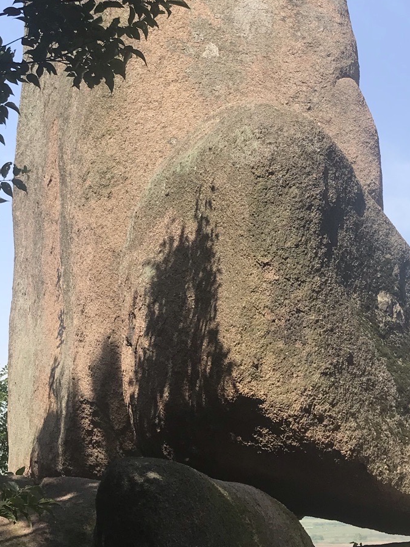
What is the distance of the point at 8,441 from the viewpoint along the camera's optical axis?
10.5 m

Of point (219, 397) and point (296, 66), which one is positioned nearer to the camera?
point (219, 397)

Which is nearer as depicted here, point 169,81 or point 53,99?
point 169,81

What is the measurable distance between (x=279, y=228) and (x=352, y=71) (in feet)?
10.6

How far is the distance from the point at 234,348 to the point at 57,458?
290 centimetres

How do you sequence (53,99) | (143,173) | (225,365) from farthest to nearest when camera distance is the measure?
(53,99), (143,173), (225,365)

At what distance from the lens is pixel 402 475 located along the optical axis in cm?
584

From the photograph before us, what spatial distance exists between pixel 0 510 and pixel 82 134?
162 inches

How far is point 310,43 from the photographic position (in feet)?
26.5

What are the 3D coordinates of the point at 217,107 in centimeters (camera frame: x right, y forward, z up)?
(11, 756, 147)

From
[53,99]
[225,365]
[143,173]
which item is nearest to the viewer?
[225,365]

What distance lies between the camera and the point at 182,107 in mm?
7595

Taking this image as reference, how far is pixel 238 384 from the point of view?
18.8 feet

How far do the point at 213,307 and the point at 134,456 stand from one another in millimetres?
1097

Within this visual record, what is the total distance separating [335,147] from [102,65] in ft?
5.84

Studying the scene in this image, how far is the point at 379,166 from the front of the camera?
26.7 ft

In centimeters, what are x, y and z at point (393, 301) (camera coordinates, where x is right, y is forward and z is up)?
(135, 627, -19)

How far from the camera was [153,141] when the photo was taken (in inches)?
297

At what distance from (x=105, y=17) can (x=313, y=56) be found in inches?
80.9

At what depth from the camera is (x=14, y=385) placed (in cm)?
1037

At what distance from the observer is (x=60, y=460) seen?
25.8ft

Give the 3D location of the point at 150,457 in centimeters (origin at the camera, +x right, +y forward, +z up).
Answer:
(-34, 555, -113)
